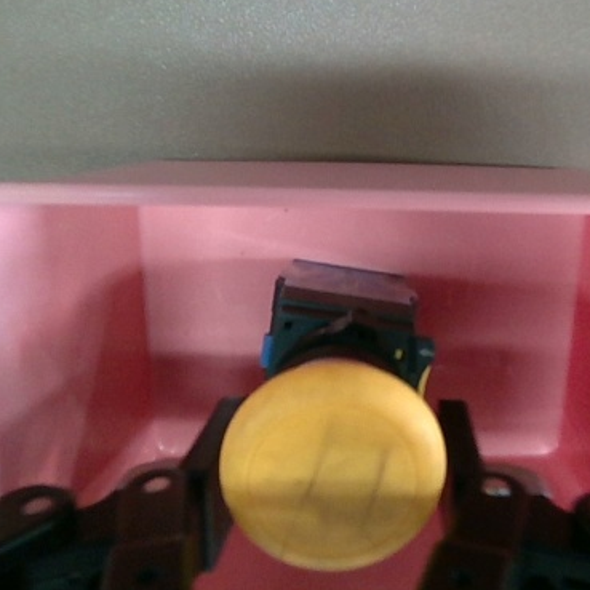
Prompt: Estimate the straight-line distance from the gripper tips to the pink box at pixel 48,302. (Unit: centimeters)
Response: 8.1 centimeters.

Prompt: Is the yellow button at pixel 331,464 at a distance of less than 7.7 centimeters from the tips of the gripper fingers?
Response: Yes.

